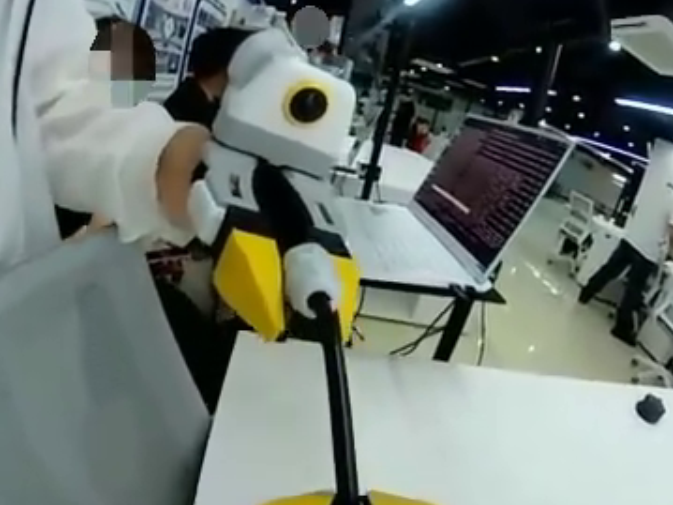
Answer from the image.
what is distance of the spot at (x=550, y=34) to the camera
1: 0.577 meters 2: 0.256 meters 3: 0.385 meters
3

If I drew a straight line from the spot at (x=135, y=205) to the spot at (x=154, y=415), how long would it be?
1: 0.411 meters 2: 0.886 meters 3: 0.191 meters
3

Tell me how far into the scene the spot at (x=495, y=408) sits, measured from the camera.
1: 0.517 meters 2: 0.222 meters 3: 0.146 meters 4: 0.339 meters
1

Can you tell me whether the spot at (x=623, y=94) or the spot at (x=154, y=415) is closer to the camera?
1: the spot at (x=154, y=415) 2: the spot at (x=623, y=94)
1

